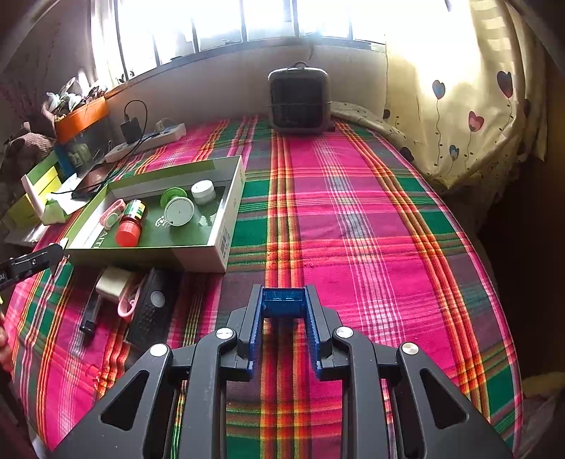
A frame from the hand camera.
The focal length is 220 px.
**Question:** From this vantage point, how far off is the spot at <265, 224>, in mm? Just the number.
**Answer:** 218

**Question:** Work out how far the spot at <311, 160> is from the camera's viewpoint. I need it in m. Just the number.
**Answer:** 0.306

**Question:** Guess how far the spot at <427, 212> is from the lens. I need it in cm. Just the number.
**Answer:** 21.4

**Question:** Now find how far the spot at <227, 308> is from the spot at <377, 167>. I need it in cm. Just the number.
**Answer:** 27.0

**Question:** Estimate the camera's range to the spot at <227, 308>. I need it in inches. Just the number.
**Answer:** 6.2

